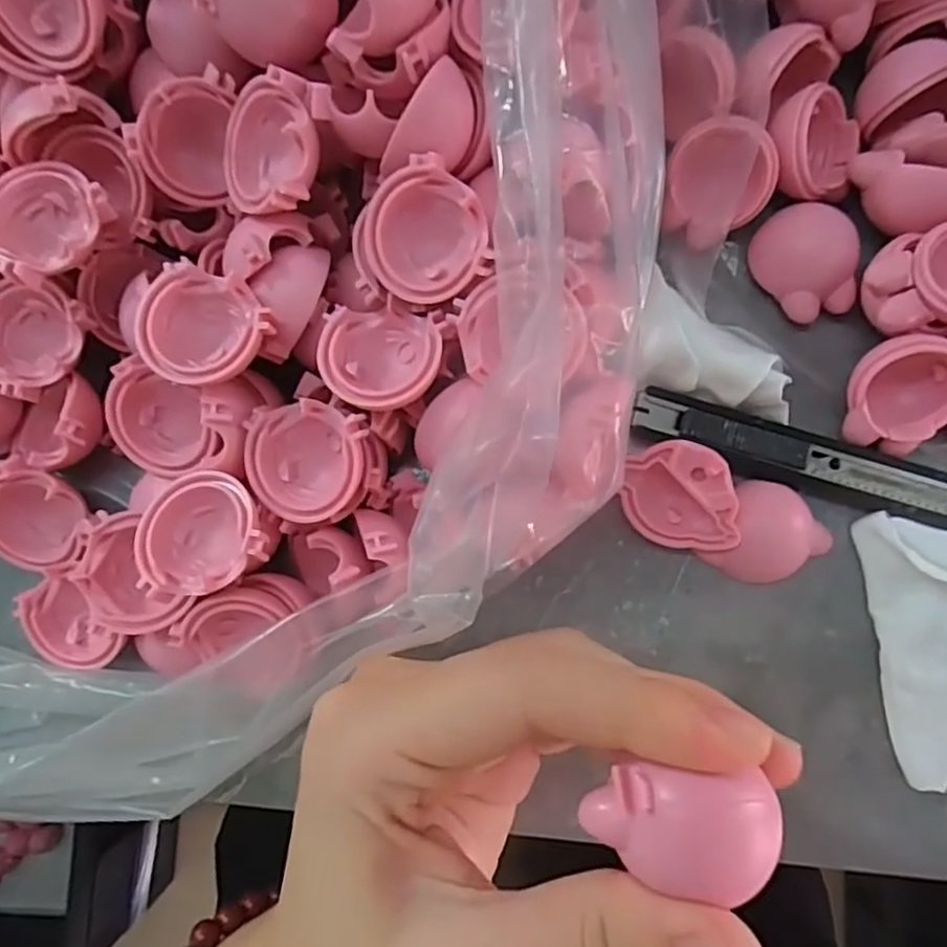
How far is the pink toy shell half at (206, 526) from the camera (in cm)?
16.1
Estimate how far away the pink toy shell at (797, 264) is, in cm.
19.1
